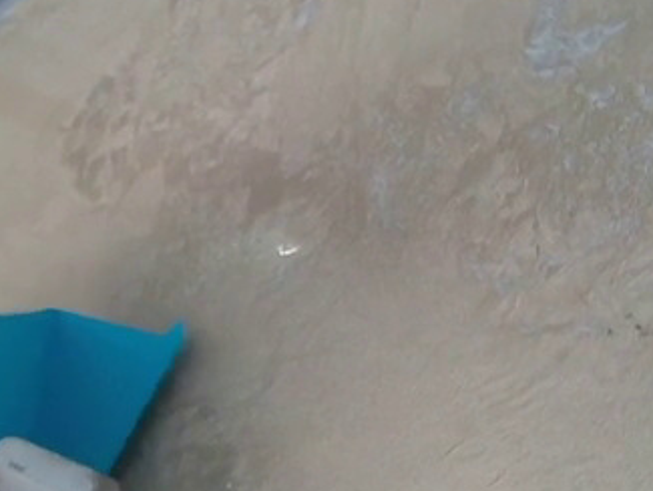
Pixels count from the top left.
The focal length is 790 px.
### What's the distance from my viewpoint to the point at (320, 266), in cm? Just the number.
31.6

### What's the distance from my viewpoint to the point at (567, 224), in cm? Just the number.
26.1

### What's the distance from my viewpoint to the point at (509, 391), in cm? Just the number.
25.7

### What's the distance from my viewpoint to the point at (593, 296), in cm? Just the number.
25.0

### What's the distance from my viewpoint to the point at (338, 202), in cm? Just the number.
31.9

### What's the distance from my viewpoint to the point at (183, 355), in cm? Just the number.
34.9

